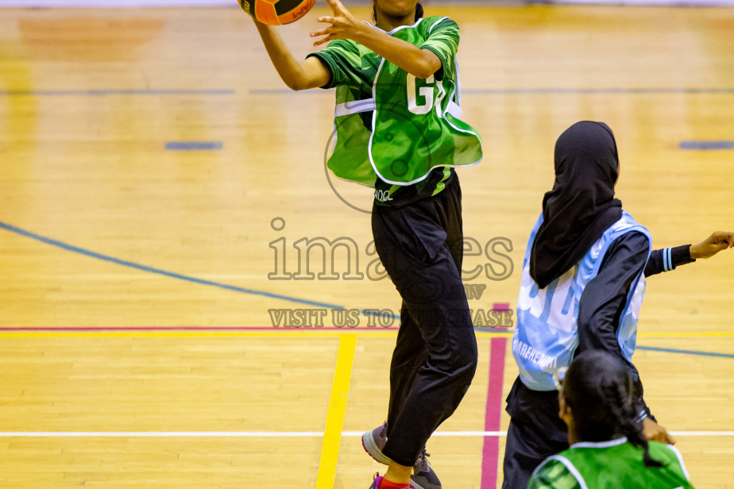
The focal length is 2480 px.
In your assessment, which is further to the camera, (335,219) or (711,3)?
(711,3)

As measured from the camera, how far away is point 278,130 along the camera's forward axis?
18.7m

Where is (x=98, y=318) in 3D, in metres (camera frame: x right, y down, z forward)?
(-1.33, 0.37, 12.30)

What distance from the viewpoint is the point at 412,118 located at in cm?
765

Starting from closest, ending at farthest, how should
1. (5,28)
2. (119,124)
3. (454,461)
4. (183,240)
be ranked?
(454,461) < (183,240) < (119,124) < (5,28)

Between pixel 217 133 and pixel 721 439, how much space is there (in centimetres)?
916

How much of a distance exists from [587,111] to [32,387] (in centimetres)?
921

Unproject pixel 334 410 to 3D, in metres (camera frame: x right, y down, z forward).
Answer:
(-0.13, 0.70, 10.43)

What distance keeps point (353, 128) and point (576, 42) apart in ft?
53.6

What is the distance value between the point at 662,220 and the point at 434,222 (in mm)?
6875

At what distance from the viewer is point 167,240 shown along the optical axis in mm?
14427

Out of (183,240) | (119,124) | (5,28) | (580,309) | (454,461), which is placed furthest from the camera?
(5,28)

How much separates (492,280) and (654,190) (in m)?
2.55

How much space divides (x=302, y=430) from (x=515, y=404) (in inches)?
140

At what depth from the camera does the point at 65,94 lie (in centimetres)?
2046

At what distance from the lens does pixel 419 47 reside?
7.20 metres

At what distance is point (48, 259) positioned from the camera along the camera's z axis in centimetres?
1390

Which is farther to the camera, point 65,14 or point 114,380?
point 65,14

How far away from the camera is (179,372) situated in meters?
11.1

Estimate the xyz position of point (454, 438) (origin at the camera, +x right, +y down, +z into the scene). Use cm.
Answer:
(35, 78, 996)

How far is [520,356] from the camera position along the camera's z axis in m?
6.40

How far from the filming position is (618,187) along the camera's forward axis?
15.7 meters

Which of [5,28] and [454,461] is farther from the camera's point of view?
[5,28]
